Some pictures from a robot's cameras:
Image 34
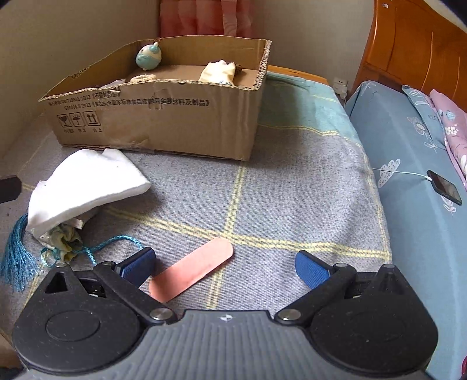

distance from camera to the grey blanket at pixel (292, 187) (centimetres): 19.1
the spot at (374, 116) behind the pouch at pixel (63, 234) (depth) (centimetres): 54.1
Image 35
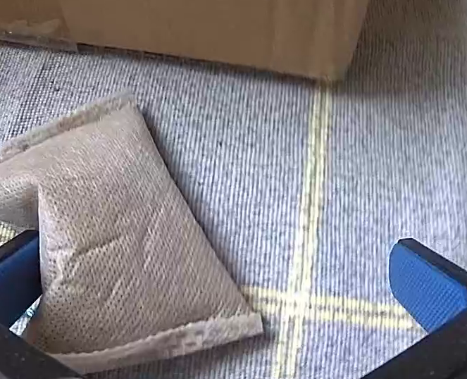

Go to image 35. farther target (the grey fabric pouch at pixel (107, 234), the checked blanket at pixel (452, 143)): checked blanket
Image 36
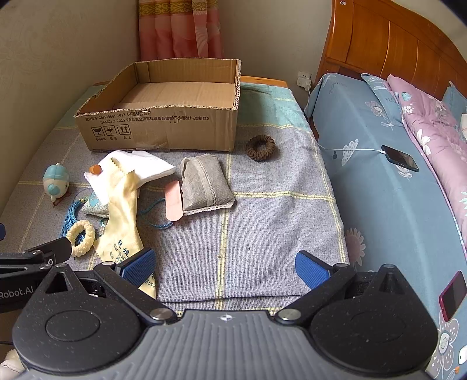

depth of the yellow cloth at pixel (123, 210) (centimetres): 21.0
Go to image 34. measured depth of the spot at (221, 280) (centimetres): 14.2
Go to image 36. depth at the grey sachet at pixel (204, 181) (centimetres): 26.3
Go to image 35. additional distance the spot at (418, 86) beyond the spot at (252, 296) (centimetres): 3.1
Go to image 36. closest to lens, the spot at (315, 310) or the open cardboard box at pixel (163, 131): spot at (315, 310)
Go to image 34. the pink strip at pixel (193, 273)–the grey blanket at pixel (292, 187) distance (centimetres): 11.4
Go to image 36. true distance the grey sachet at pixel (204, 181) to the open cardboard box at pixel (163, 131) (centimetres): 10.0
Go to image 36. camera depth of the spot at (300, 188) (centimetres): 28.5
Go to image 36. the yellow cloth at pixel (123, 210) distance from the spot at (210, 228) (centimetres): 10.1
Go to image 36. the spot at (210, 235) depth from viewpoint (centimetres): 24.6
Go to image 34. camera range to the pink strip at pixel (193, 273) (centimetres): 14.4
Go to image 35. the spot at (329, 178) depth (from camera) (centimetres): 16.9
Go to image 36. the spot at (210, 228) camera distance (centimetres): 25.0
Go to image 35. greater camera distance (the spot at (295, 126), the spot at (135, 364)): spot at (295, 126)
